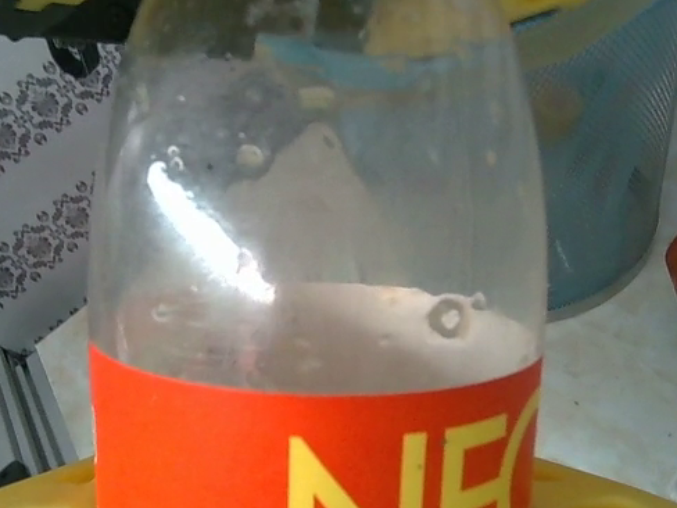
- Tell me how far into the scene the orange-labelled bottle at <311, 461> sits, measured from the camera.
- 48 millimetres
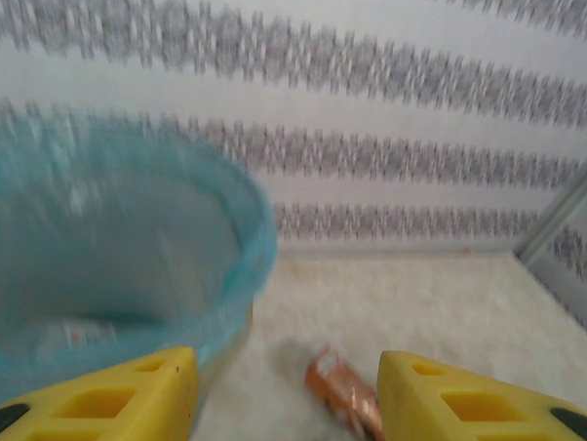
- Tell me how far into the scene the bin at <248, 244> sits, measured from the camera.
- 273 millimetres
